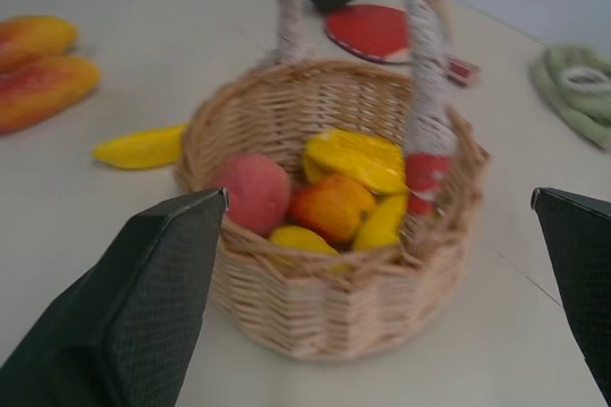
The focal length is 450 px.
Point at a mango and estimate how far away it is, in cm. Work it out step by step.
Location: (39, 90)
Endpoints: (32, 62), (55, 113)
Size in pixels = √((55 − 32)² + (113 − 62)²) = 56 px
True size ≈ 5.1 cm
Distance = focal length × true size ÷ size in pixels = 450 × 5.1 ÷ 56 = 41.0 cm
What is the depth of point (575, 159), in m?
0.470
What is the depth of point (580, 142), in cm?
49.6
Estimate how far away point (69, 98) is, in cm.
41.3
